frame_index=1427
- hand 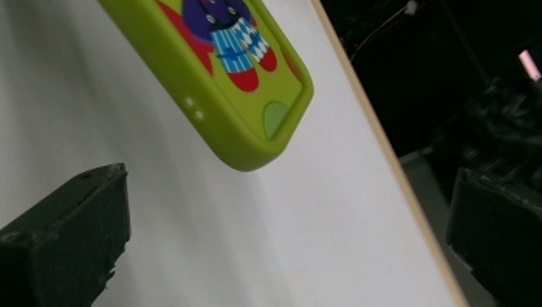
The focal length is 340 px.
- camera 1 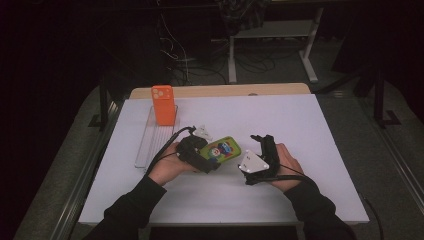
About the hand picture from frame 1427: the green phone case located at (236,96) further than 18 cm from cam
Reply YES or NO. NO
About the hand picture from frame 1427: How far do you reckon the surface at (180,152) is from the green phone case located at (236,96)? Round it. 9 cm
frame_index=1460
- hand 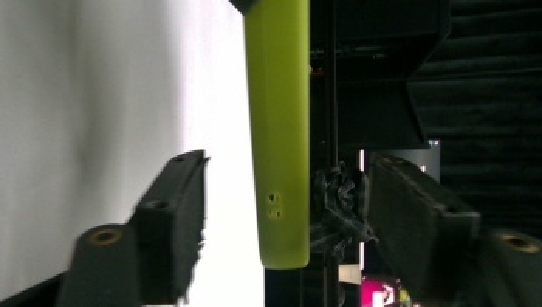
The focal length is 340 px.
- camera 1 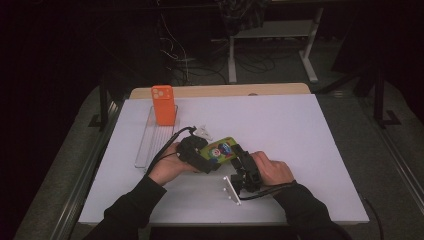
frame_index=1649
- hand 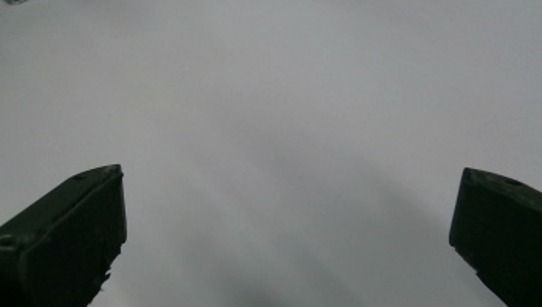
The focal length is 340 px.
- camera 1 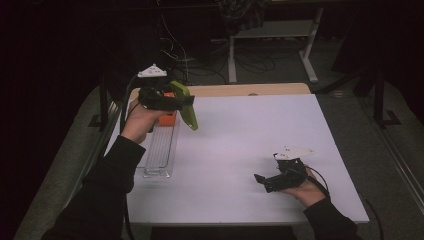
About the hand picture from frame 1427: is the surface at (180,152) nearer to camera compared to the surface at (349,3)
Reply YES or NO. YES
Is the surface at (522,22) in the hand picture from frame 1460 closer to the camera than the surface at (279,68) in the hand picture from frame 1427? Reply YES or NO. NO
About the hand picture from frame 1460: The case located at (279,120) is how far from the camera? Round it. 8 cm
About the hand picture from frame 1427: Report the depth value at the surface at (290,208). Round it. 24 cm
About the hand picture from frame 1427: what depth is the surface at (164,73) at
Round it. 9 cm
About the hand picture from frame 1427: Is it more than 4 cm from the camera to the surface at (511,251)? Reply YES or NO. YES
